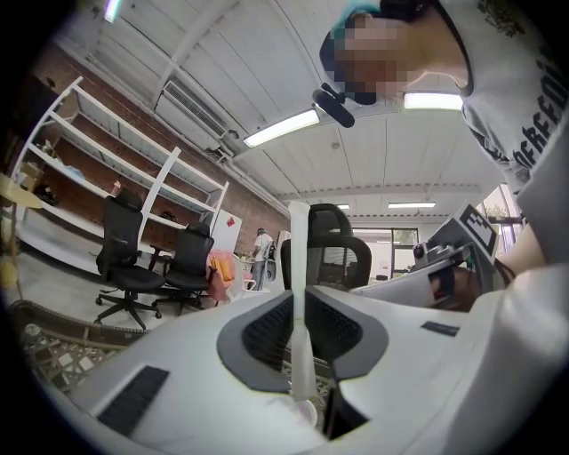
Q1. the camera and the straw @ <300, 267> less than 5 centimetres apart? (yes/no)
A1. No.

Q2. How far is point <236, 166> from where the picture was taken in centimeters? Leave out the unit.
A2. 281

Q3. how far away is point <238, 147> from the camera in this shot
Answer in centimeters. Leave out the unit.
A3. 224

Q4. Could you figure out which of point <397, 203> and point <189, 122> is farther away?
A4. point <397, 203>

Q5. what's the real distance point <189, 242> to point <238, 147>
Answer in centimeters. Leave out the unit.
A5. 192

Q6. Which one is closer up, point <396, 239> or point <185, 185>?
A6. point <185, 185>

